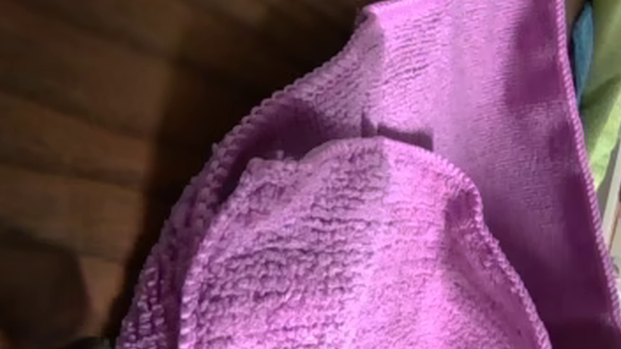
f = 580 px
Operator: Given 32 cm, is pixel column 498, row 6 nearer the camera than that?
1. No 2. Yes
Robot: 2
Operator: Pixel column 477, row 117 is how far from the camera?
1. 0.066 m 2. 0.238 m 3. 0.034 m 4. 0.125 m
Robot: 2
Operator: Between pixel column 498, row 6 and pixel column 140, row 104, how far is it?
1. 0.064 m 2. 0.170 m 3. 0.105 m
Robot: 2
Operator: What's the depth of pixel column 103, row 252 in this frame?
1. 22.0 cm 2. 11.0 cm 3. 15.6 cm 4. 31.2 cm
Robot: 2
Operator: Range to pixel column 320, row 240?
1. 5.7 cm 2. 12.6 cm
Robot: 2
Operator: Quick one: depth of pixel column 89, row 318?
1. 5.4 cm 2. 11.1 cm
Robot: 2
